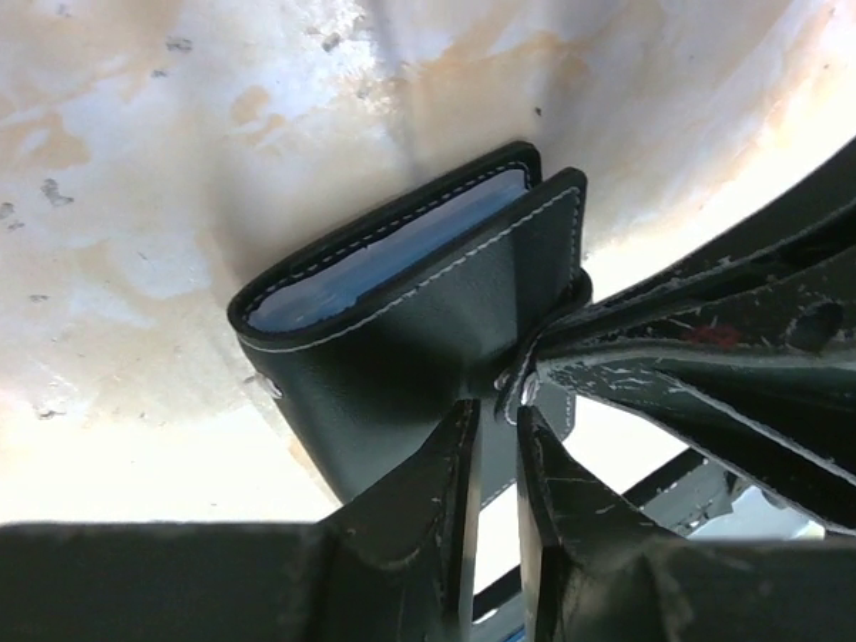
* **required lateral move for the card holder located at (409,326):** left
